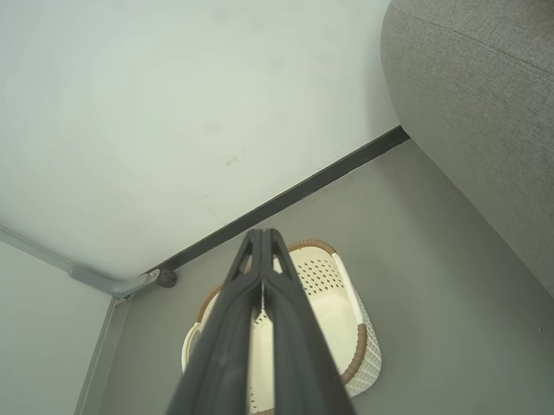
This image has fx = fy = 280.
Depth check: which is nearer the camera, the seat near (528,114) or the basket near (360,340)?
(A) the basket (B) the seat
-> B
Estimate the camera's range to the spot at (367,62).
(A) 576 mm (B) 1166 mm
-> A
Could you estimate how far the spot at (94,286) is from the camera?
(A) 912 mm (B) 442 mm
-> A
